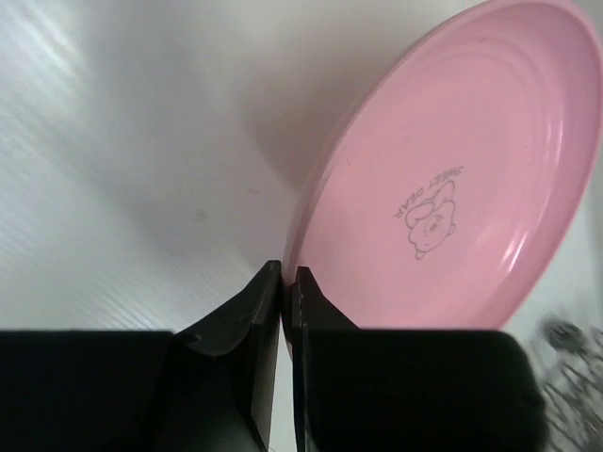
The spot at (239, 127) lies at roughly 20.5 cm from the camera.
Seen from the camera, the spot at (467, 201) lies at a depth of 20.0 cm.
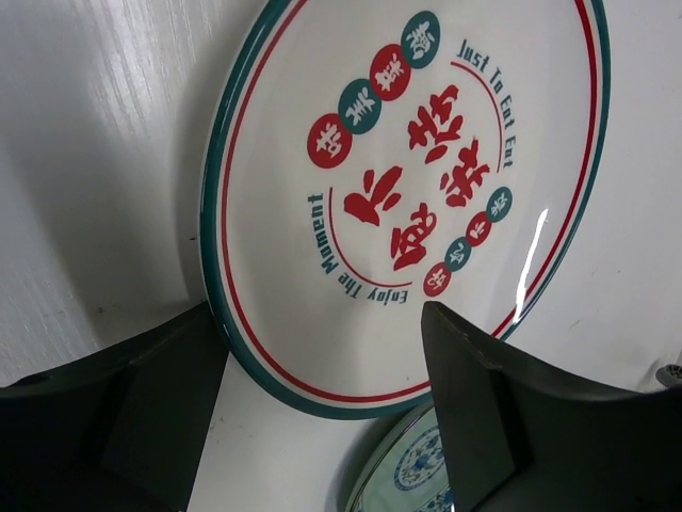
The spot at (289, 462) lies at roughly 20.1 cm from the camera.
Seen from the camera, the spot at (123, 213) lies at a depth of 11.9 cm.
